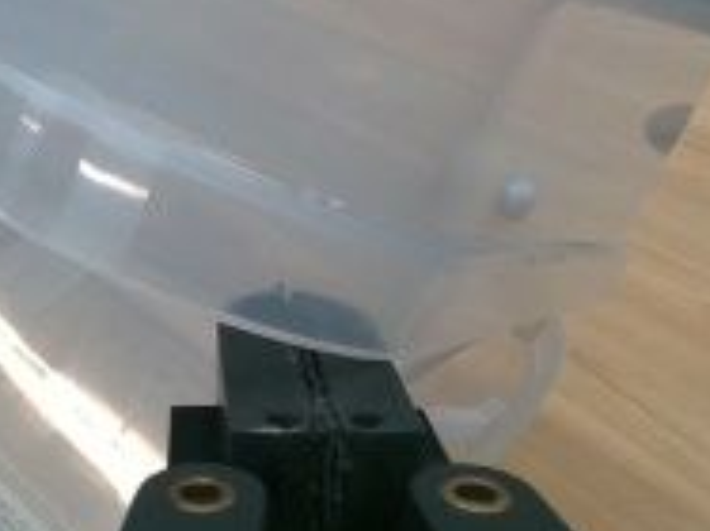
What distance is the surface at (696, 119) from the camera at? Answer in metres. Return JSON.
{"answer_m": 0.443}
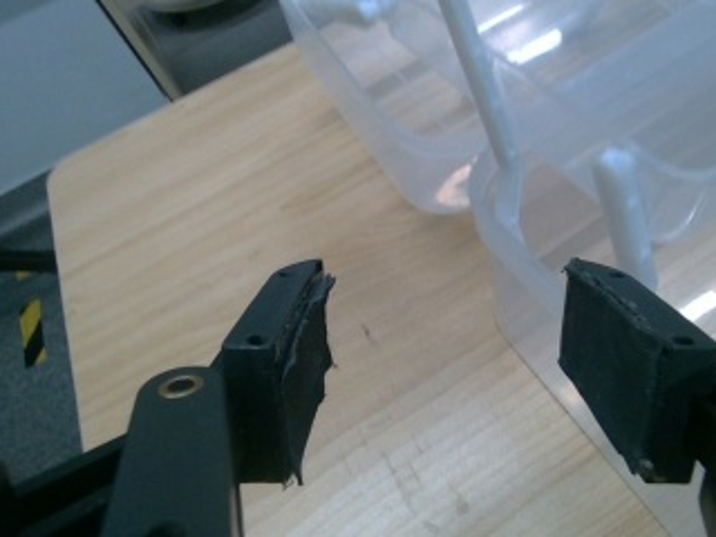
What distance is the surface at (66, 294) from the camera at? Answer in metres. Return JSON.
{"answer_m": 0.348}
